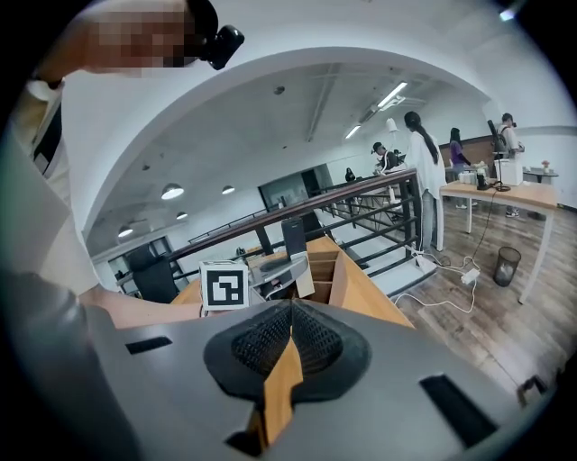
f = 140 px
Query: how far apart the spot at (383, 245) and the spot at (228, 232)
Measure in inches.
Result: Around 77.9 in, point to point.
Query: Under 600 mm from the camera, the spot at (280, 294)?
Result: Yes
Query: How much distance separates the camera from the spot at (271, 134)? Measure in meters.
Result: The depth is 4.455 m.
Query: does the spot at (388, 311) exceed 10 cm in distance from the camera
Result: Yes
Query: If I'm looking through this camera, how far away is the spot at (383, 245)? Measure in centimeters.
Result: I'd estimate 174.9 cm.
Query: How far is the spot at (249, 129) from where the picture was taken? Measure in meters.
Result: Somewhere near 3.645 m.
